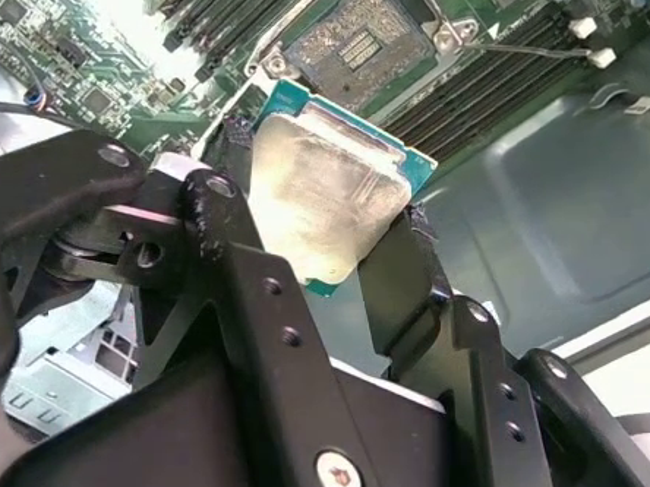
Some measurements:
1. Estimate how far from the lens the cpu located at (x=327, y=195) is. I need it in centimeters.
14.5 centimeters
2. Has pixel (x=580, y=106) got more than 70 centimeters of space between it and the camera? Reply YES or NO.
NO
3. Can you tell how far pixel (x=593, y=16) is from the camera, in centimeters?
28.4 centimeters
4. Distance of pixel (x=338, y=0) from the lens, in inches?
10.8 inches
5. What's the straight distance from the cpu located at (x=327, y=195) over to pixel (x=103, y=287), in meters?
0.172 meters
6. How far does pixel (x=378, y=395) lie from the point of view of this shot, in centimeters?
8.8 centimeters
